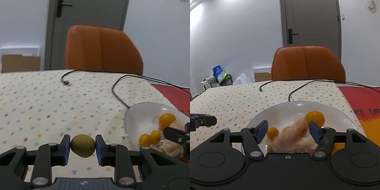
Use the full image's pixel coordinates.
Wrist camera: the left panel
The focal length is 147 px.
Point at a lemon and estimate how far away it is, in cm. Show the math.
Location: (83, 145)
Edges: (77, 155), (88, 135)
Span in the image = sqrt((88 - 77)^2 + (155 - 135)^2) = 23 px
Actual span ≈ 2.1 cm
Depth = focal length * actual span / span in the image = 147 * 2.1 / 23 = 13.4 cm
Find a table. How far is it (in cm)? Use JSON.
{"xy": [6, 110], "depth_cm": 28.6}
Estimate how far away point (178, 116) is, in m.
0.30
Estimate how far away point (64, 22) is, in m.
1.42
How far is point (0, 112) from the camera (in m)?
0.28
